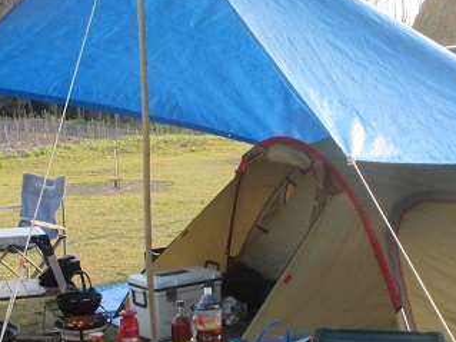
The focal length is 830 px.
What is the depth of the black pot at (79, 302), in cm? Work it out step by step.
Edge pixels: (56, 304), (101, 299)
Physical size ≈ 25.9 cm
Size in pixels = √((101 − 56)² + (304 − 299)²) = 45 px
Depth = focal length × physical size / size in pixels = 830 × 25.9 / 45 = 477.7 cm
